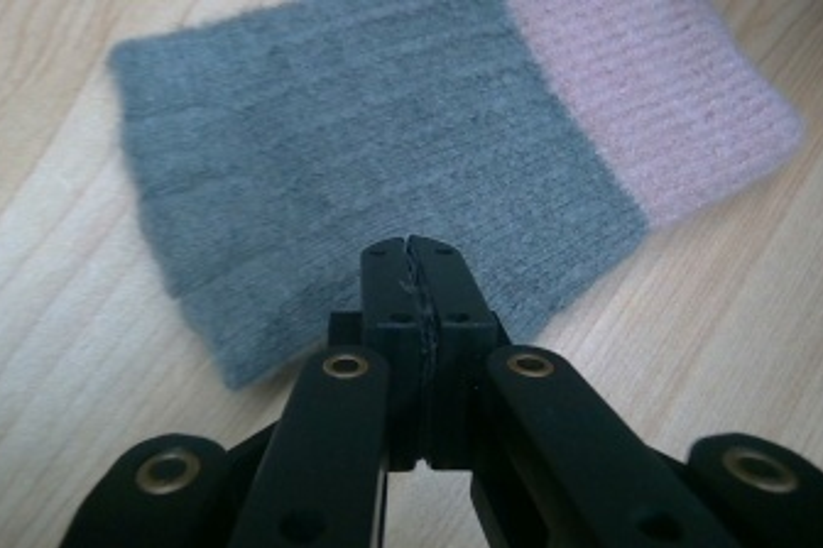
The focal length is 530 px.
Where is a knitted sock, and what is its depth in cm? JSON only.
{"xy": [346, 123], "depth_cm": 13.3}
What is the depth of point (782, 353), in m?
0.14
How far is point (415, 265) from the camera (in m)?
0.10
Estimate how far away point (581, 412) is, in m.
0.07
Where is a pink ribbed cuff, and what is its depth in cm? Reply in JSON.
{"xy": [689, 123], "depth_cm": 13.9}
